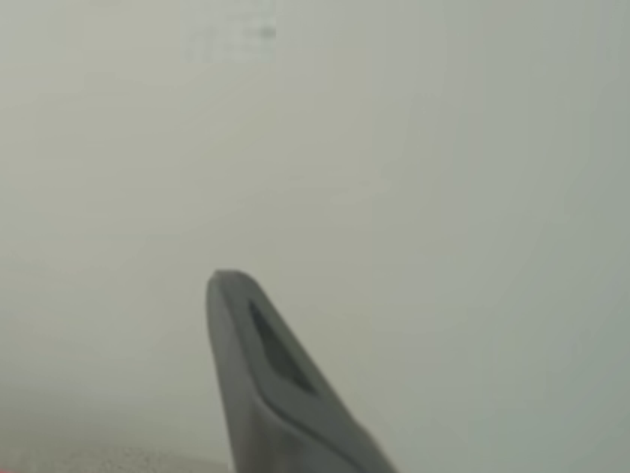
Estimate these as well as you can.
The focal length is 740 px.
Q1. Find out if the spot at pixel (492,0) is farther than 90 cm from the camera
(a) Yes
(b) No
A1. b

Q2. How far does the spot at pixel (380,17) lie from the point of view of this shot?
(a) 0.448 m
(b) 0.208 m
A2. a

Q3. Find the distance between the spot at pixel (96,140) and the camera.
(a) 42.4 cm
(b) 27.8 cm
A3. a

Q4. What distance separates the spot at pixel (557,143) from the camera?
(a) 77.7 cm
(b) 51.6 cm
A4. b

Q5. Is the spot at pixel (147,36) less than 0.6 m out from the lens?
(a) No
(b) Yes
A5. b

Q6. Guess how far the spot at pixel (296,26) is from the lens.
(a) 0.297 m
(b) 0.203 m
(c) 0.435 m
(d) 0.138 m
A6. c

